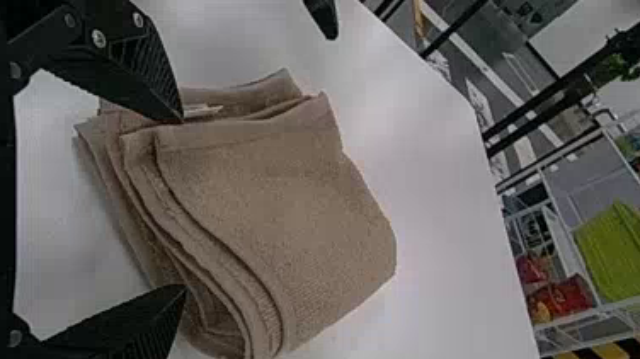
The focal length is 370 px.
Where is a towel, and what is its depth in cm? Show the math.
Location: (252, 223)
Edges: (188, 91), (310, 338)
Size in pixels = √((310 − 188)² + (338 − 91)²) = 275 px
Actual size ≈ 18.7 cm
Depth = focal length × actual size ÷ size in pixels = 370 × 18.7 ÷ 275 = 25.2 cm
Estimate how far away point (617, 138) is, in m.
1.530
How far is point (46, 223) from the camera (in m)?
0.198
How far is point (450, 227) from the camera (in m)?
0.482
